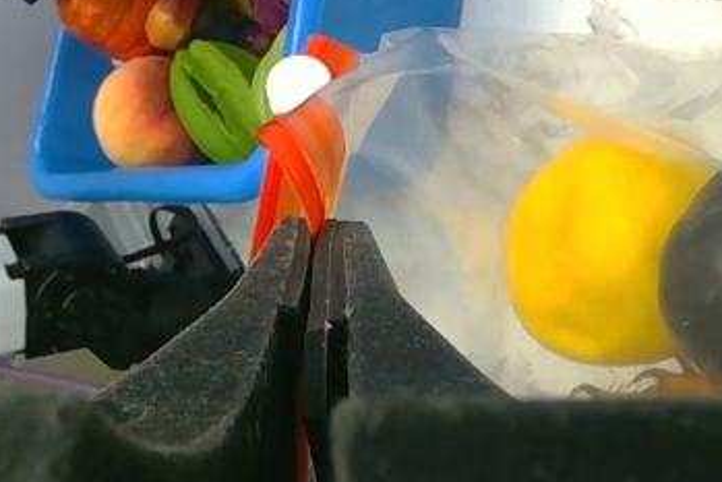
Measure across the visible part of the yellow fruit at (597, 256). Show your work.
True span ≈ 6.2 cm
Edges: (576, 358), (621, 143)
Span in pixels = √((621 − 576)² + (358 − 143)²) = 220 px
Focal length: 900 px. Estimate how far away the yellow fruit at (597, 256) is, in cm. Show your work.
Depth = focal length × true span / span in pixels = 900 × 6.2 / 220 = 25.4 cm
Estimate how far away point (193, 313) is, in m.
0.577
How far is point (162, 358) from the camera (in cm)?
8.7
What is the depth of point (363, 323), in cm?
9.5
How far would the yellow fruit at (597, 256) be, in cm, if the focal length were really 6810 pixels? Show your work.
Depth = focal length × true span / span in pixels = 6810 × 6.2 / 220 = 191.9 cm
